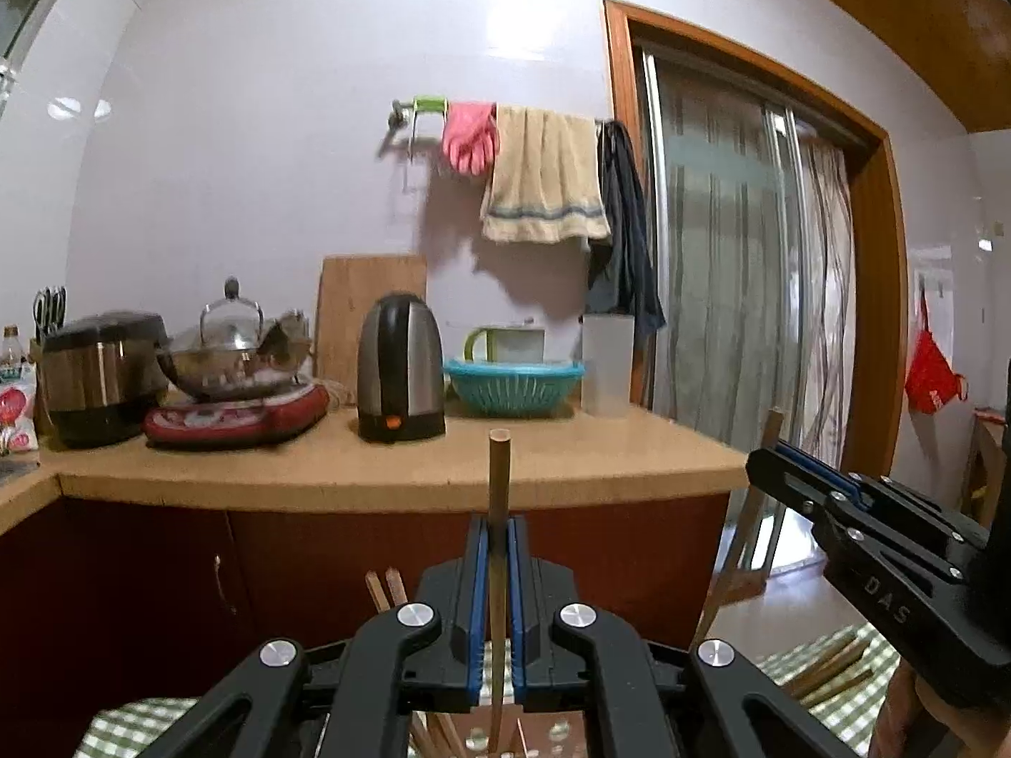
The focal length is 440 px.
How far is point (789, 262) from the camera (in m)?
1.30
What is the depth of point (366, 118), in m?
0.90
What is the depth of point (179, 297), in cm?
90.9
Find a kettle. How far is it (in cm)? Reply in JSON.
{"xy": [401, 351], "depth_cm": 63.9}
